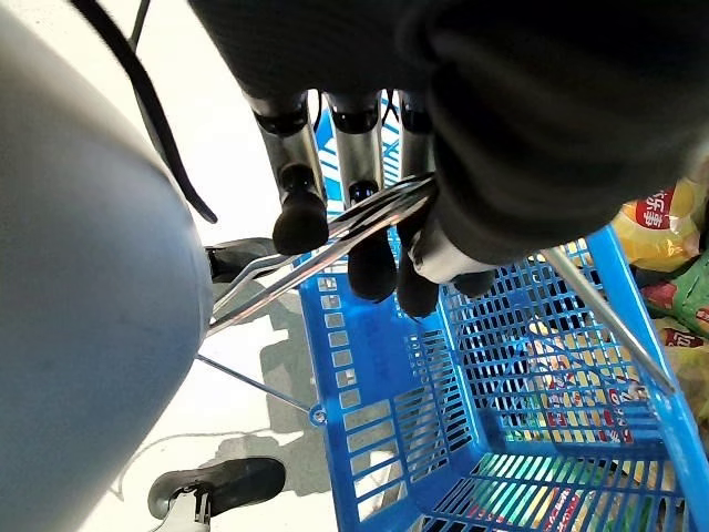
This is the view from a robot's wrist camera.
Is the separation between pixel (507, 224) and the camera under 4 centimetres? -> No.
Next, the distance between pixel (493, 324) and pixel (406, 61). (in cm) -> 43 centimetres.
For the log: distance between pixel (53, 273) and pixel (62, 477)? (in cm) -> 4 centimetres.
Find the depth of pixel (406, 61). (in cm) -> 6 centimetres.
Say the depth of pixel (614, 145). (in cm) -> 5 centimetres.
What's farther from the viewpoint: pixel (493, 324) or pixel (53, 273)? -> Pixel (493, 324).
